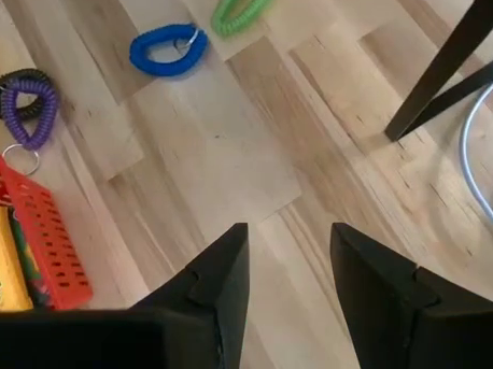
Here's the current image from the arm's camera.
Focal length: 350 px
Query: Imagine showing someone this image flipped left-to-right; which object would they see farther left, the green coil located at (228,24) or the purple coil located at (17,85)?
Result: The green coil.
Query: If something is placed just right of the purple coil located at (17,85) in the picture, is it on the side of the purple coil located at (17,85) that faces the green coil located at (228,24)?
Result: Yes.
